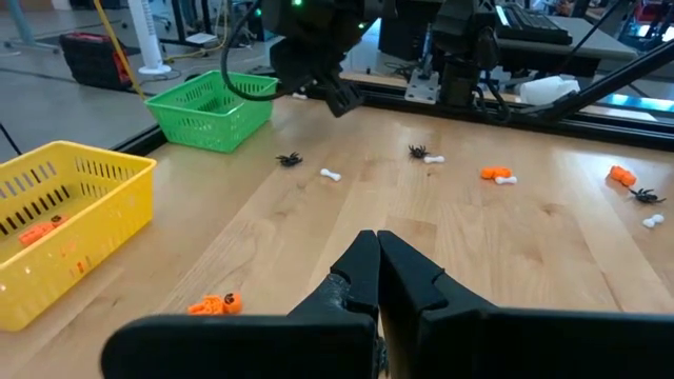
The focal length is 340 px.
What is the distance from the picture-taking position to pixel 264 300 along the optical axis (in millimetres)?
246

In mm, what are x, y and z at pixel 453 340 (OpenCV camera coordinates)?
(16, 20, 47)

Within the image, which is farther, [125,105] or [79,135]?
[125,105]

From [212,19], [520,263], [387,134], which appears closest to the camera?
[520,263]

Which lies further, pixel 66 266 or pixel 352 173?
pixel 352 173

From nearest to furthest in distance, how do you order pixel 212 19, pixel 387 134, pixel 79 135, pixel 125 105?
pixel 387 134 < pixel 79 135 < pixel 125 105 < pixel 212 19

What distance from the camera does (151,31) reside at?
3025 mm

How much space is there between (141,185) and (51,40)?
4.469 m

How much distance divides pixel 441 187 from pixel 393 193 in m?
0.058

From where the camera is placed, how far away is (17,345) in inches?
8.24

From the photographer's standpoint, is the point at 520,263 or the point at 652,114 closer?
the point at 520,263

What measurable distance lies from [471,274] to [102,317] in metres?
0.272

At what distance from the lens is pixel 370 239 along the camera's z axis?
9.5 cm

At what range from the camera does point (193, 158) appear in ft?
1.333

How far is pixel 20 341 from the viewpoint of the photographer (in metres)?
0.212

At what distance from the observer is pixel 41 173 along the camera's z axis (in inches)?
11.68

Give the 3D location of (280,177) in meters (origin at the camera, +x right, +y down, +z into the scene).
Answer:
(-0.066, -0.018, 0.382)

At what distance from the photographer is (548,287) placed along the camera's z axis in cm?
26.9

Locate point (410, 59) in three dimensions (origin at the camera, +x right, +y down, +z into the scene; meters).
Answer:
(0.757, -1.443, 3.660)

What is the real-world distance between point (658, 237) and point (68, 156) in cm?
56.1

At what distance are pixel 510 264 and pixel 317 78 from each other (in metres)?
0.324

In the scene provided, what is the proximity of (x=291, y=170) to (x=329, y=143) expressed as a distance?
0.266 feet

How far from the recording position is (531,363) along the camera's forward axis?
0.035 metres
